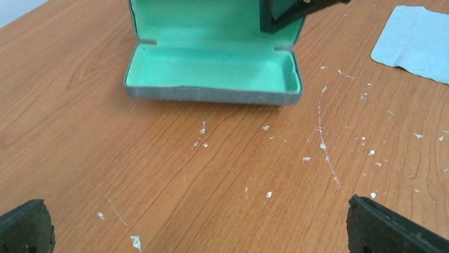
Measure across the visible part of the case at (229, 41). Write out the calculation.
Actual size ≈ 15.8 cm
Edge pixels: (138, 38), (293, 44)
Size in the image = sqrt((293 - 138)^2 + (44 - 38)^2) = 155 px
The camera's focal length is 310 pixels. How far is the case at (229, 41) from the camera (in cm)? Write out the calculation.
Distance = focal length * actual size / size in the image = 310 * 15.8 / 155 = 31.6 cm
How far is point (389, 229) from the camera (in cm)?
7.4
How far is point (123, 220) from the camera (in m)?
0.243
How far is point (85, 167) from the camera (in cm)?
27.9
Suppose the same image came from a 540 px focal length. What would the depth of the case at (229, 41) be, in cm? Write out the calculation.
Distance = focal length * actual size / size in the image = 540 * 15.8 / 155 = 55.0 cm
